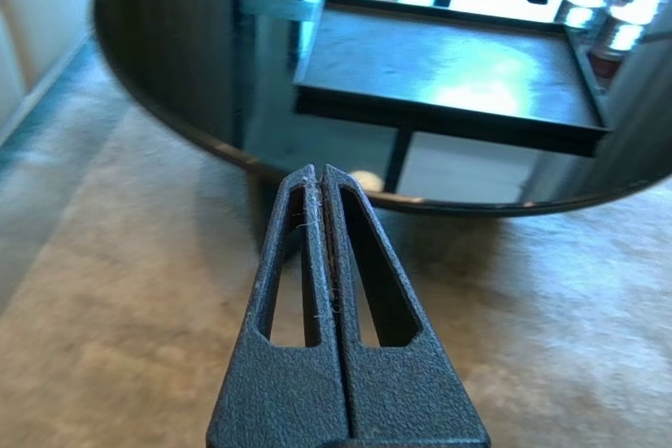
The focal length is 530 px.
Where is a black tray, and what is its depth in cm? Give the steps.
Pixel: (408, 67)
Edge pixels: (308, 51), (597, 93)
Apparent size = sqrt((597 - 308)^2 + (93 - 51)^2) = 292 px
Actual size: about 35.7 cm
Depth = focal length * actual size / apparent size = 530 * 35.7 / 292 = 64.8 cm
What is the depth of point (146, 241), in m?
1.025
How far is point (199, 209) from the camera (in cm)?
108.5
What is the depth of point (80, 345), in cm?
86.9
